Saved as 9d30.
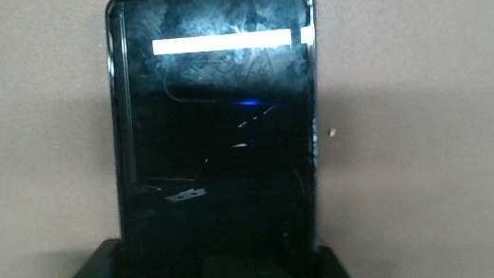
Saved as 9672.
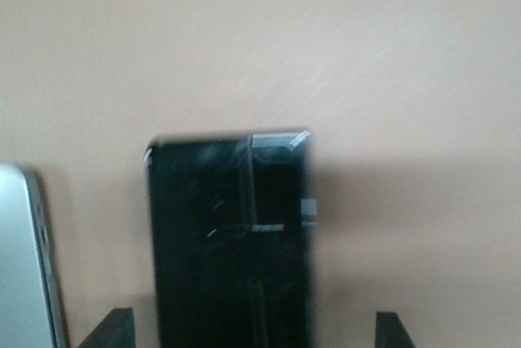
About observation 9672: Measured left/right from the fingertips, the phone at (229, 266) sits 0.5 inches left.
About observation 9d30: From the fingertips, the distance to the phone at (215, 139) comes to 2.6 inches.
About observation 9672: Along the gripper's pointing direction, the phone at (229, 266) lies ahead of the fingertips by 0.5 inches.
